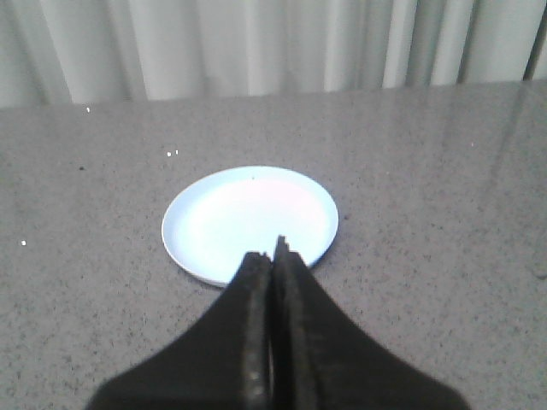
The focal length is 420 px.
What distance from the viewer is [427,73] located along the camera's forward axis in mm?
745

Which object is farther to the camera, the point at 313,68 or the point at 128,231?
the point at 313,68

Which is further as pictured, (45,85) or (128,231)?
(45,85)

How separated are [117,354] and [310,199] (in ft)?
0.812

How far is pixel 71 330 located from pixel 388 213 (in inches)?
13.06

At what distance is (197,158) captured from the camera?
0.574 metres

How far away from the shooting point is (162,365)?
6.4 centimetres

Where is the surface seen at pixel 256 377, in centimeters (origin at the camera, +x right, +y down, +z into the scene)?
(-0.3, 2.9, 6.3)

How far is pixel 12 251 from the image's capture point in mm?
443

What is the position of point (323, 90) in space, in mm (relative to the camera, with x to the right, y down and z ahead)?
(87, -168, 742)

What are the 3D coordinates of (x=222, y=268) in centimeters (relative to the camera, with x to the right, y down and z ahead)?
(-5.0, 8.1, 41.0)

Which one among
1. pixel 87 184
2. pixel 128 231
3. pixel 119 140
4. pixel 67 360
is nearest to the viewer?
pixel 67 360

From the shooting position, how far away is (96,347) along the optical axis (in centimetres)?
35.0

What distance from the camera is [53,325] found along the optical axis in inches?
14.47

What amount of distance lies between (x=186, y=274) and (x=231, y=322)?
0.344 metres

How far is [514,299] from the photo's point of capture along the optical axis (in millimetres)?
366

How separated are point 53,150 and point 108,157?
0.293 ft

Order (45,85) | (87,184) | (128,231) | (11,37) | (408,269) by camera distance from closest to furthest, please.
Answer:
1. (408,269)
2. (128,231)
3. (87,184)
4. (11,37)
5. (45,85)

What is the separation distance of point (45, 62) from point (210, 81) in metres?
0.276

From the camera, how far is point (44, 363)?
13.38 inches

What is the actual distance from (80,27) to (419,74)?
568 millimetres

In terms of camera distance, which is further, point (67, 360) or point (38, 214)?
point (38, 214)

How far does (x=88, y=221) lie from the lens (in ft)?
1.566
